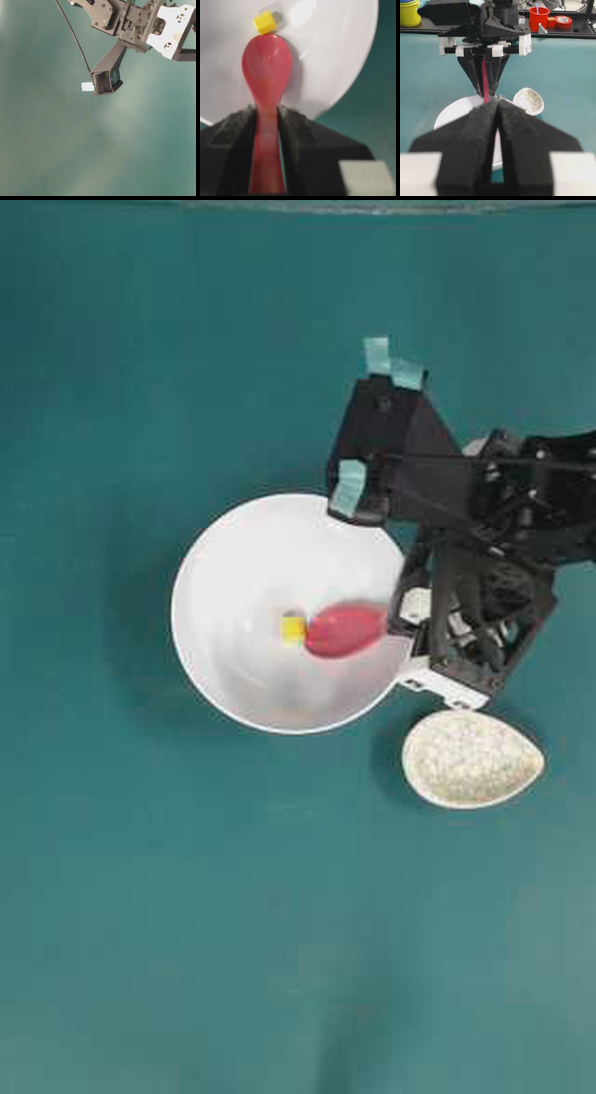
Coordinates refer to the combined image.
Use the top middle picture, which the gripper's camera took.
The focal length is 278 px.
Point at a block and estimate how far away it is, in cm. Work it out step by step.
Position in the image: (264, 23)
Edges: (260, 14), (269, 32)
Span in the image = √((269 − 260)² + (32 − 14)²) = 20 px
Actual span ≈ 1.4 cm
Distance = focal length × actual span ÷ span in the image = 278 × 1.4 ÷ 20 = 19.5 cm
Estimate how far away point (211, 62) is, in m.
0.207
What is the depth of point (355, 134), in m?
0.233
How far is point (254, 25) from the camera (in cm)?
22.1
